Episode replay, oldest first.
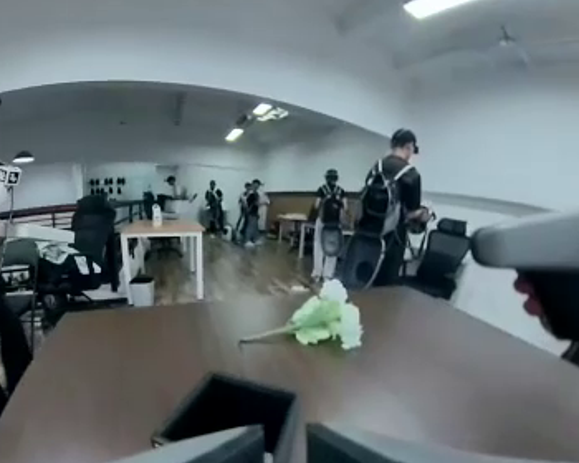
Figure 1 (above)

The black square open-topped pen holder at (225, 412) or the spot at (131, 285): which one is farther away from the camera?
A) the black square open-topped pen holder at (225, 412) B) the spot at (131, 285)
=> B) the spot at (131, 285)
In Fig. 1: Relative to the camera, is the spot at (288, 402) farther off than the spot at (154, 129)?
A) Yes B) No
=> B) No
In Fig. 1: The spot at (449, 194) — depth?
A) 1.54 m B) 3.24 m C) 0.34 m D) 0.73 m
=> B) 3.24 m
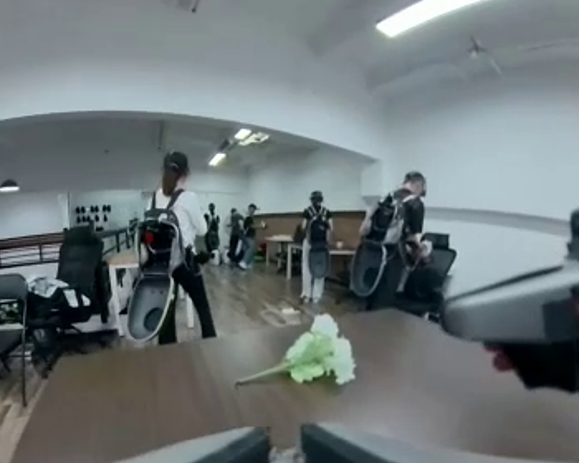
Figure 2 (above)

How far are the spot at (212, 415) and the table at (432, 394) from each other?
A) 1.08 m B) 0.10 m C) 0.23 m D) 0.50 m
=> D) 0.50 m
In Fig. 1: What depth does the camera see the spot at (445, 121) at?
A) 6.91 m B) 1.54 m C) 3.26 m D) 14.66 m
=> C) 3.26 m
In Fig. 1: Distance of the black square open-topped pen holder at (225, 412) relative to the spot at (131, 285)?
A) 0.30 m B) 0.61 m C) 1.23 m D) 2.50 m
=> D) 2.50 m
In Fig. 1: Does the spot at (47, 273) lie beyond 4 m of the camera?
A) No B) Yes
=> A) No
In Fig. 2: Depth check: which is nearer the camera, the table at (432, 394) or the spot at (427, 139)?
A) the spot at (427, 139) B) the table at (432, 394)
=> B) the table at (432, 394)
